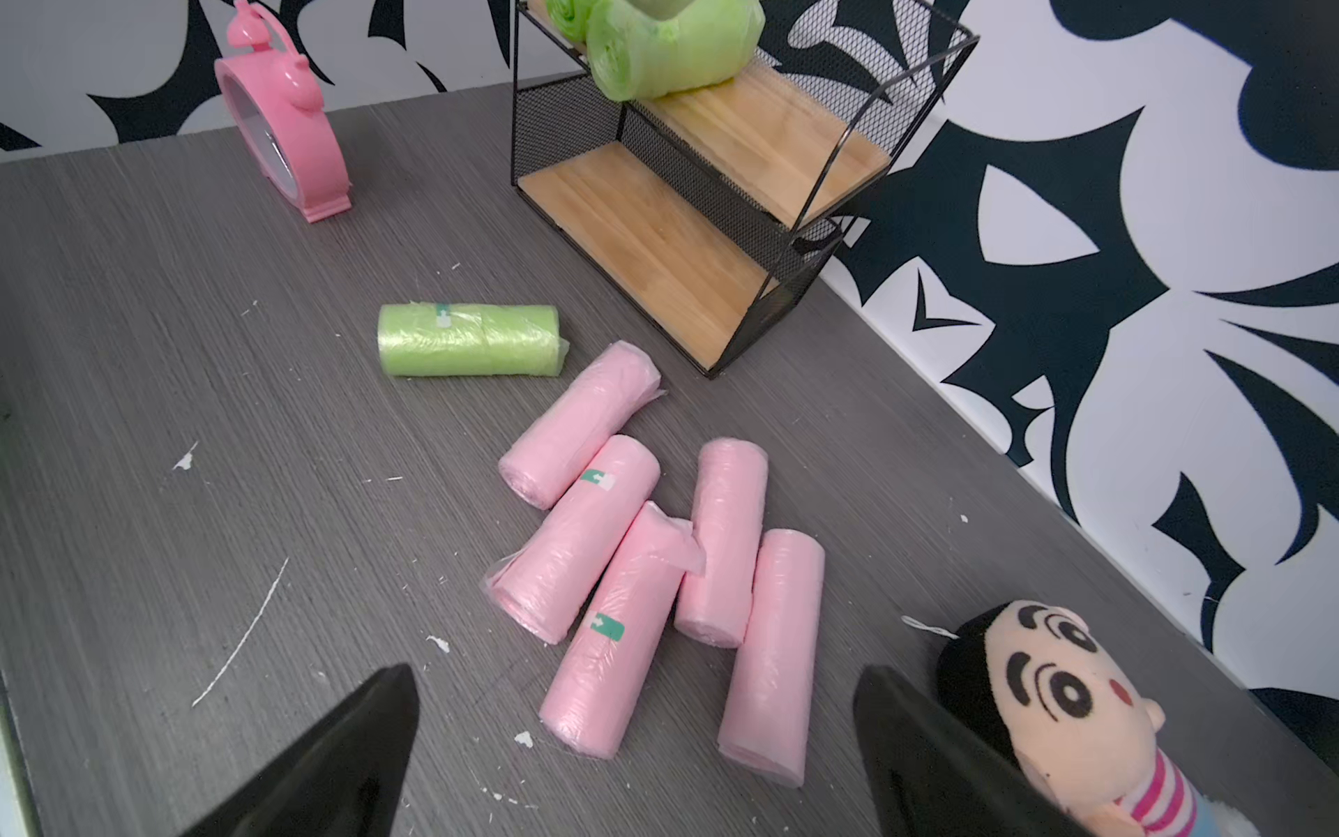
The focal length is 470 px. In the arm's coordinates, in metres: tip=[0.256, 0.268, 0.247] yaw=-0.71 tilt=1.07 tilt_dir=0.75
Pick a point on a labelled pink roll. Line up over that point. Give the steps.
Labelled pink roll: pixel (764, 725)
Going straight down, the gripper lands at: (569, 734)
Error right in the image ≈ 0.113 m
Error up in the image ≈ 0.006 m
Image right, in the arm's axes = (cos(yaw), sin(yaw)) = (cos(-0.71), sin(-0.71)) = (0.758, -0.652)
Image up, in the arm's axes = (-sin(yaw), cos(yaw)) = (0.652, 0.758)
Move = error right × image right + error up × image up = 0.113 × (0.758, -0.652) + 0.006 × (0.652, 0.758) = (0.090, -0.069) m
New position = tip + move = (0.256, 0.268) + (0.090, -0.069) = (0.346, 0.199) m
Distance to move = √(0.090² + (-0.069)²) = 0.113 m
Lined up to begin with (within 0.02 m)? 0.113 ≥ 0.02, so no
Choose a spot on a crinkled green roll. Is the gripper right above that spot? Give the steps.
Crinkled green roll: pixel (653, 56)
Going straight down, the gripper lands at: (569, 734)
Error right in the image ≈ 0.005 m
Error up in the image ≈ 0.350 m
Image right, in the arm's axes = (cos(yaw), sin(yaw)) = (cos(-0.71), sin(-0.71)) = (0.758, -0.652)
Image up, in the arm's axes = (-sin(yaw), cos(yaw)) = (0.652, 0.758)
Move = error right × image right + error up × image up = 0.005 × (0.758, -0.652) + 0.350 × (0.652, 0.758) = (0.232, 0.262) m
New position = tip + move = (0.256, 0.268) + (0.232, 0.262) = (0.488, 0.530) m
Distance to move = √(0.232² + 0.262²) = 0.350 m
Lined up (within 0.02 m)? 0.350 ≥ 0.02, so no
